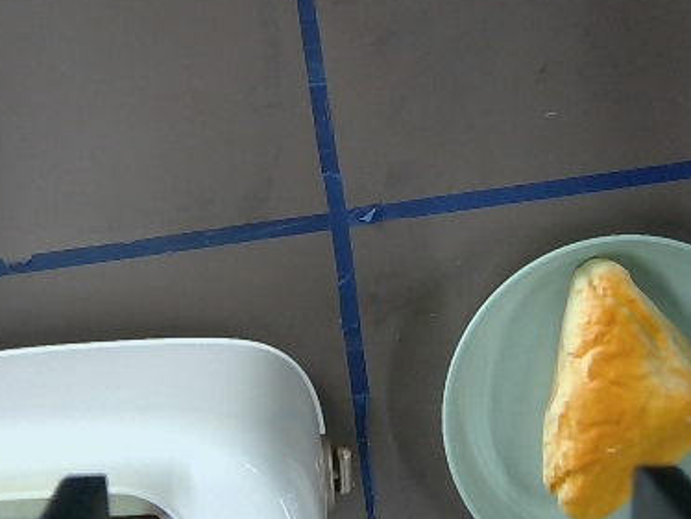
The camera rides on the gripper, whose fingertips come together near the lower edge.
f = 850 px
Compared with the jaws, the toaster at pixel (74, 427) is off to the left.
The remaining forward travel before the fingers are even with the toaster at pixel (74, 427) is 18.7 cm.
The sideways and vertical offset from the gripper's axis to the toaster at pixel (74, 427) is 10.6 cm to the left and 6.1 cm down.
